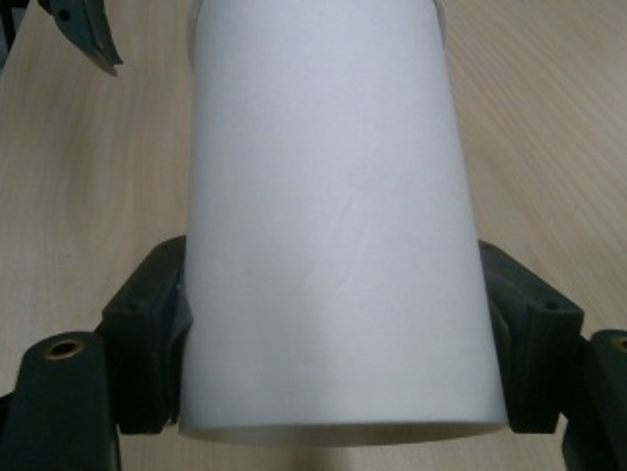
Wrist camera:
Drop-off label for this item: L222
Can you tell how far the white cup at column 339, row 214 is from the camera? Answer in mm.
About 67 millimetres from the camera.
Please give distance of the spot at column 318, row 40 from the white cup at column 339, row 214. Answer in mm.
I'd say 33 millimetres.
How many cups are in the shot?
just one
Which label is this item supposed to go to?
It should go to L222.
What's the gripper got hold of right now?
a white paper cup
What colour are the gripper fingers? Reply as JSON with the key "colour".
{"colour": "black"}
